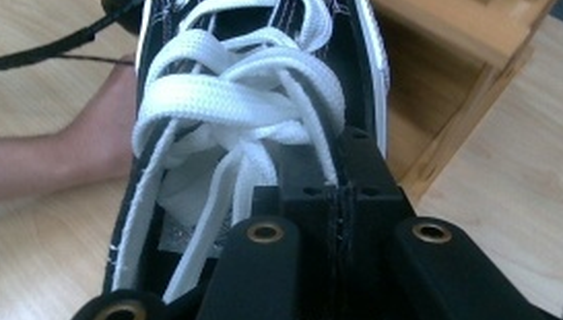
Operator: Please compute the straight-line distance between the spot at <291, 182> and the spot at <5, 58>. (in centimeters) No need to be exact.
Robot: The spot at <5, 58> lies at a distance from the spot at <291, 182> of about 32 centimetres.
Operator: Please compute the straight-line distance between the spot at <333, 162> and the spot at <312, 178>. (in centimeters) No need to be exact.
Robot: The spot at <312, 178> lies at a distance from the spot at <333, 162> of about 1 centimetre.
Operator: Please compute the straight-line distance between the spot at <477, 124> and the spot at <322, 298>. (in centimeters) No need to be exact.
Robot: The spot at <322, 298> lies at a distance from the spot at <477, 124> of about 35 centimetres.
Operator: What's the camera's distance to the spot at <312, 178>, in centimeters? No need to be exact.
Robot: The spot at <312, 178> appears at a camera distance of 9 centimetres.
